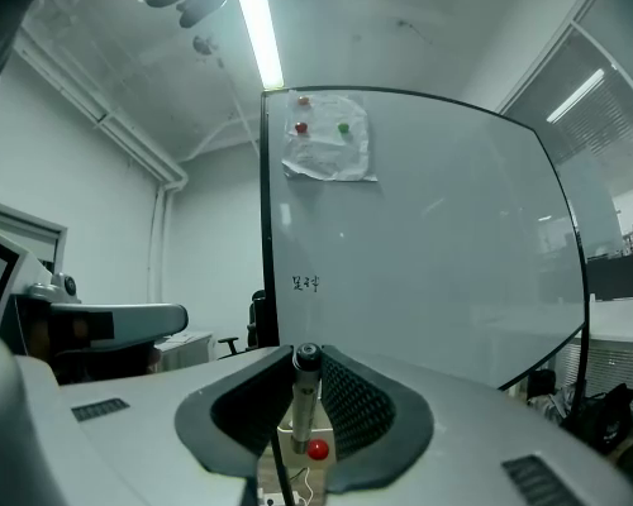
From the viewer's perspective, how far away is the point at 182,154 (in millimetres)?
2219

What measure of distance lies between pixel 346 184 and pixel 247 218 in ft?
7.06

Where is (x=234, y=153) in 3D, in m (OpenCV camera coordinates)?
(-1.189, -1.477, 2.512)

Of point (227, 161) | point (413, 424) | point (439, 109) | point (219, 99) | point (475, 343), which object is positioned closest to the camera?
point (413, 424)

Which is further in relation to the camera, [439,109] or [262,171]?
[439,109]

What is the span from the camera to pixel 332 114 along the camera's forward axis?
42.7cm

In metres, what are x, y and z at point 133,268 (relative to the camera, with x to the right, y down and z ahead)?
(-2.153, 0.173, 1.712)

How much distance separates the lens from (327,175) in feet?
1.28

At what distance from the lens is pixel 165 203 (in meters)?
2.28

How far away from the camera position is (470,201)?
0.41 meters

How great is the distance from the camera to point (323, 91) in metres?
0.45

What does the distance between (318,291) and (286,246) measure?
0.343 feet

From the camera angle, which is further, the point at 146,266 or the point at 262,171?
the point at 146,266

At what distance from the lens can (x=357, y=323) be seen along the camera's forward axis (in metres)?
0.34

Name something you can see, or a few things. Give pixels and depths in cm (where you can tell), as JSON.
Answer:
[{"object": "marker", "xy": [304, 401]}, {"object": "whiteboard", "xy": [434, 253], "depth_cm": 37.7}]

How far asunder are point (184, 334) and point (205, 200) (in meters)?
1.76

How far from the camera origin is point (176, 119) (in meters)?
1.88

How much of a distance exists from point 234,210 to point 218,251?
565 millimetres
